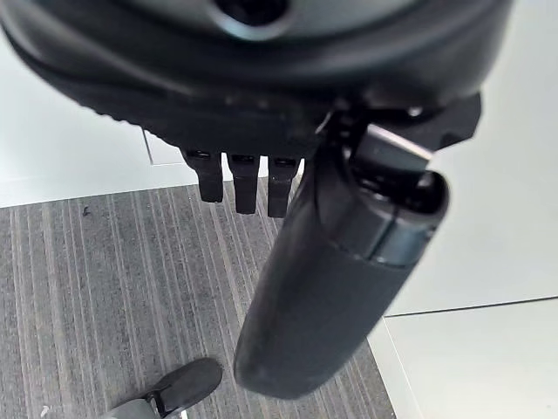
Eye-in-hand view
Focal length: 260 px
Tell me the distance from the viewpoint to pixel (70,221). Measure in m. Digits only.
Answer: 0.558
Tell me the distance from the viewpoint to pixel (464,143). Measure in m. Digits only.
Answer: 0.334
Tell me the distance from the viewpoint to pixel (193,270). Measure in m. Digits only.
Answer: 0.593
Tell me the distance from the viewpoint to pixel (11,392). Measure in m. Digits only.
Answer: 0.437
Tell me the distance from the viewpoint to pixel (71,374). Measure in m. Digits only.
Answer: 0.472
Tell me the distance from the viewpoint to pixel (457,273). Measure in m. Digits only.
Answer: 0.384
